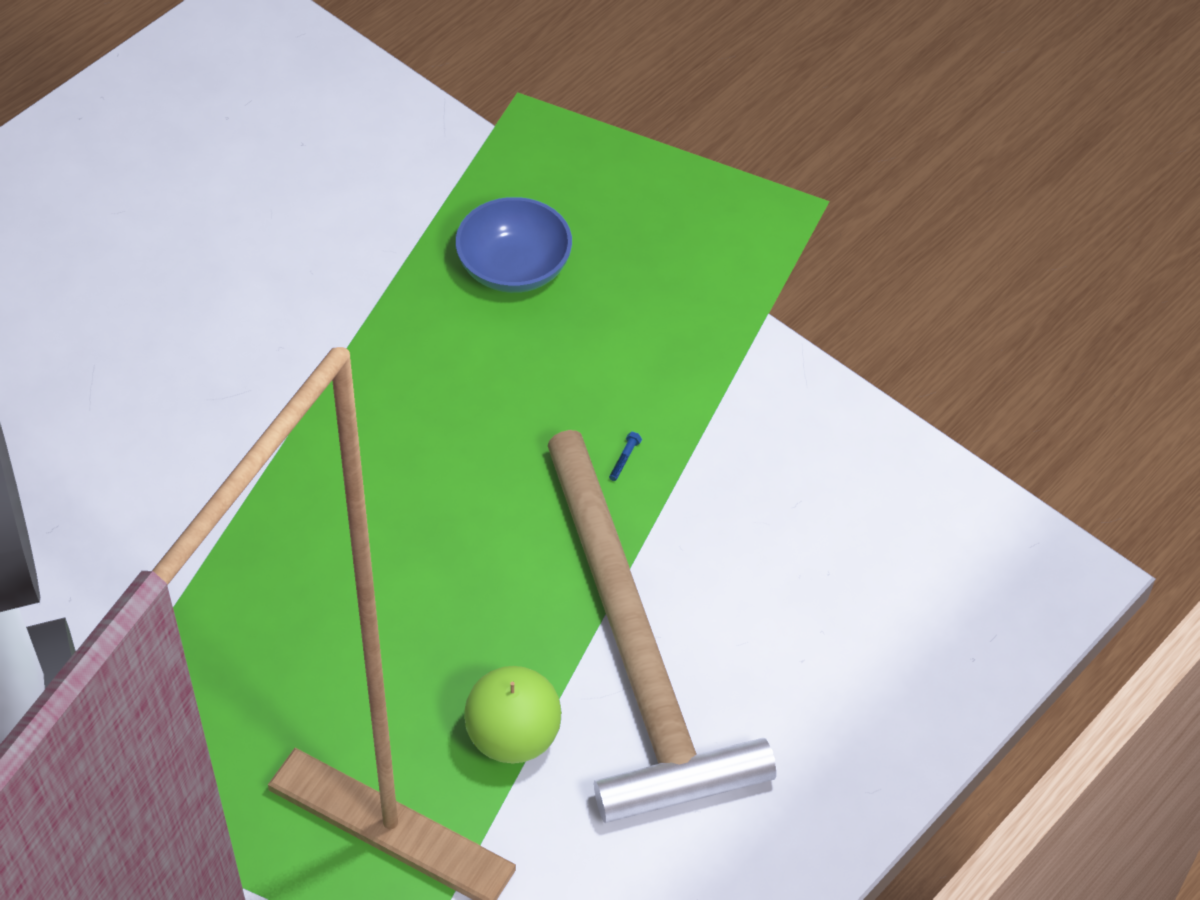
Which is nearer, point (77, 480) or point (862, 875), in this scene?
point (862, 875)

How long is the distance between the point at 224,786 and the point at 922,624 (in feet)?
1.512

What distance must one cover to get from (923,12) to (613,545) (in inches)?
68.76

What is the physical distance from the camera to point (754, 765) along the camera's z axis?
4.881ft

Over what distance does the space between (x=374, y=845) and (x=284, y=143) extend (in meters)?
0.593

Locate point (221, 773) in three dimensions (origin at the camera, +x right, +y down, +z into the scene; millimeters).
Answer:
(-236, 201, 1504)

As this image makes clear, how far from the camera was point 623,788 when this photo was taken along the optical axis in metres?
1.474

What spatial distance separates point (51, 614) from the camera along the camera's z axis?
5.152 feet

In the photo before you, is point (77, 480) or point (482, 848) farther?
point (77, 480)

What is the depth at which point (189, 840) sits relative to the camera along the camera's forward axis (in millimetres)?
1157

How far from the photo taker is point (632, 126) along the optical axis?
302.5 cm

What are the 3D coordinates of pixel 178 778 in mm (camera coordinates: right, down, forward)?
(-195, 152, 1115)

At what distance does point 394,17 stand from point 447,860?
186.4cm

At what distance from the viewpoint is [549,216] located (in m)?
1.750

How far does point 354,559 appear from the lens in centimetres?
123.1

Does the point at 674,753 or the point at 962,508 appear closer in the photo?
the point at 674,753

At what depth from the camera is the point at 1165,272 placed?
2902 mm
